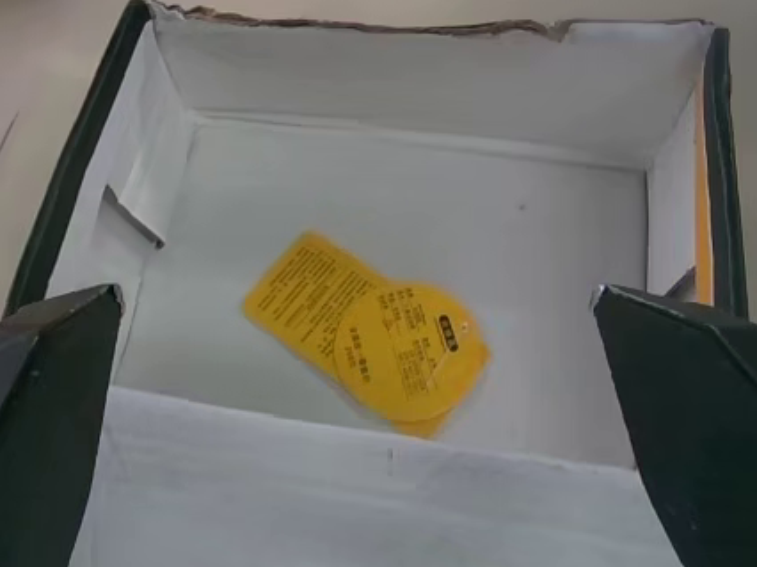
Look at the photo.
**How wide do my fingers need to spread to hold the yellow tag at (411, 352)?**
Just about 1.7 inches.

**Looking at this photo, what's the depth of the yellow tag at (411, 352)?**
Looks like 8.3 inches.

